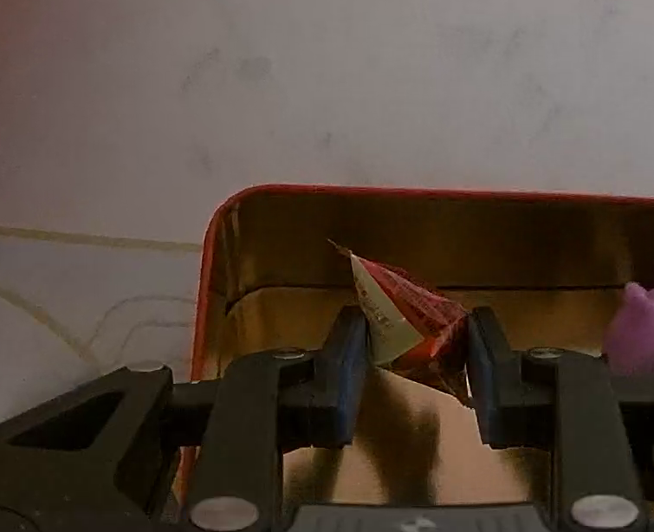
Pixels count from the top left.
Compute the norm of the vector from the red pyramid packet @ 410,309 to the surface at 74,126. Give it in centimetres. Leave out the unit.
17.9

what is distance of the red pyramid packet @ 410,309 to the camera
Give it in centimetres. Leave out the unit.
15.1

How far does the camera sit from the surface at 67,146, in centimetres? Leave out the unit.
25.1

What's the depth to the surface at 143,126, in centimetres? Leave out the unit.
26.0

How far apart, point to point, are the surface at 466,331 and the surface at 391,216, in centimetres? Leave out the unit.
4.9

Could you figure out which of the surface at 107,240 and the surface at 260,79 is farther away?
surface at 260,79

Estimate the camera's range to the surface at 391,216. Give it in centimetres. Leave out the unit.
17.7

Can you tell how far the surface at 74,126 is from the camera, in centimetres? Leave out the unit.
25.7

